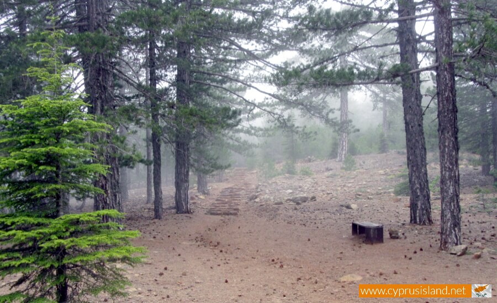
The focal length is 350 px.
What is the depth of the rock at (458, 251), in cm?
718.8
